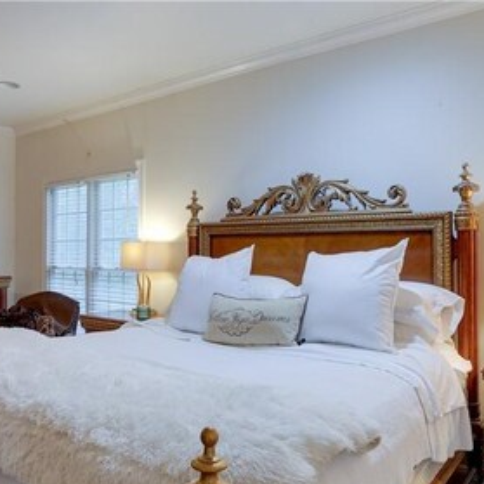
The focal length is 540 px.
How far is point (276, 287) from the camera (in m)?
3.068
